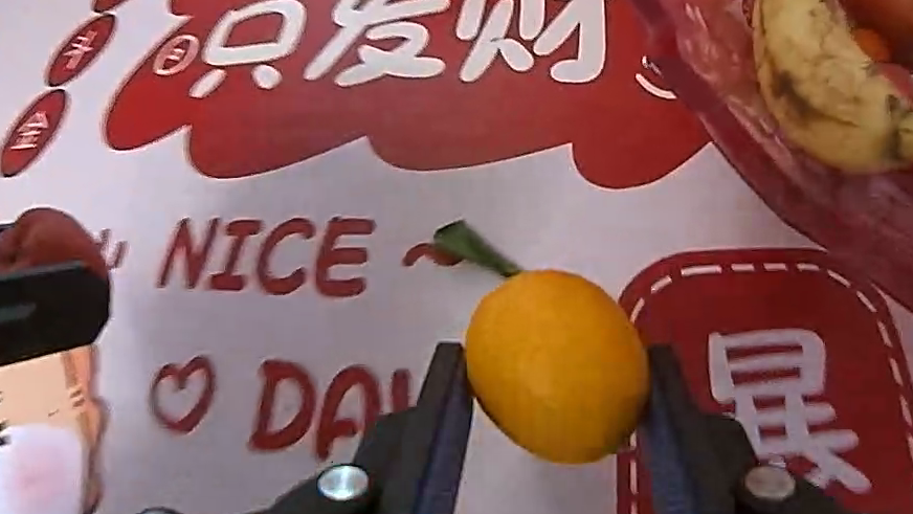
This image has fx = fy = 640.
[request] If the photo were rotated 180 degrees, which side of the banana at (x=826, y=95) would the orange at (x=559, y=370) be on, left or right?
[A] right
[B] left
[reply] [A]
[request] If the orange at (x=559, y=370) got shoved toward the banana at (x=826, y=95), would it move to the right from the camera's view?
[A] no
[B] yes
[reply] [B]
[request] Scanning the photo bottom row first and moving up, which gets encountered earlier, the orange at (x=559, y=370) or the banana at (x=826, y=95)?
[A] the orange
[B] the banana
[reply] [A]
